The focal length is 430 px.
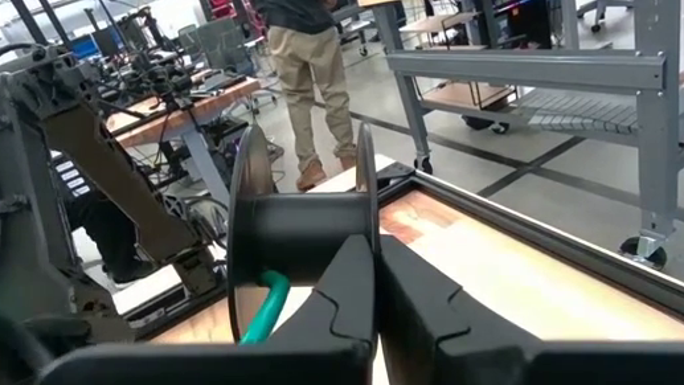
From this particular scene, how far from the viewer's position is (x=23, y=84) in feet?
1.009

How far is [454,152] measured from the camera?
8.406 feet

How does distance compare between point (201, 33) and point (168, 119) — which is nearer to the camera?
point (168, 119)

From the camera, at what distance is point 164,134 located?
1.885 m

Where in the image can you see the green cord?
(266, 308)

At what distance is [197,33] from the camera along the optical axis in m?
3.814

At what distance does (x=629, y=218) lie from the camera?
164.1cm

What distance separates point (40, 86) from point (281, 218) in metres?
0.315

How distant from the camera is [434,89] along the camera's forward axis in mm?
2162

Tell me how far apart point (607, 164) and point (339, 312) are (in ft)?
7.463

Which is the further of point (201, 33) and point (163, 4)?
point (163, 4)

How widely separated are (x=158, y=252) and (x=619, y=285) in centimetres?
51.8

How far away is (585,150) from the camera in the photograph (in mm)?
2144

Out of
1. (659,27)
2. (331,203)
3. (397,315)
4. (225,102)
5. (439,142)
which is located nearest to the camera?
(397,315)

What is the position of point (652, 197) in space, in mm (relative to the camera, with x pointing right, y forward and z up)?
(891, 1250, -15)

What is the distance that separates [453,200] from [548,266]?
0.184 metres

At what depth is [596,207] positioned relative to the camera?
175.9 centimetres

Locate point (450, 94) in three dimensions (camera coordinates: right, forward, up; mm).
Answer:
(515, 2048, 467)
